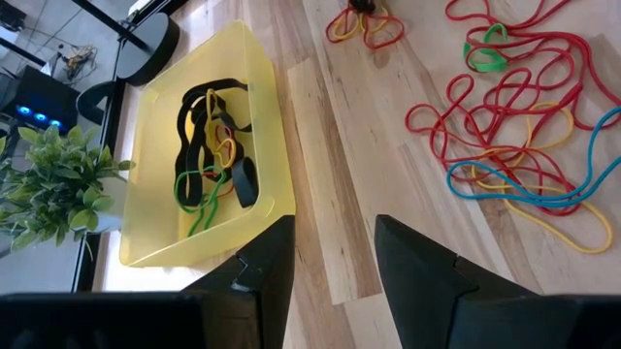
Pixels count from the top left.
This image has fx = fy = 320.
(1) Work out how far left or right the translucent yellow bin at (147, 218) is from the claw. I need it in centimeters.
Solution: left by 20.2
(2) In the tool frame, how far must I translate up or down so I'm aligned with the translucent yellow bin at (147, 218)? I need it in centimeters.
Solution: down by 11.3
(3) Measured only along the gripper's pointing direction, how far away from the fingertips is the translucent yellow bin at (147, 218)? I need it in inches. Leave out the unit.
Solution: 9.0
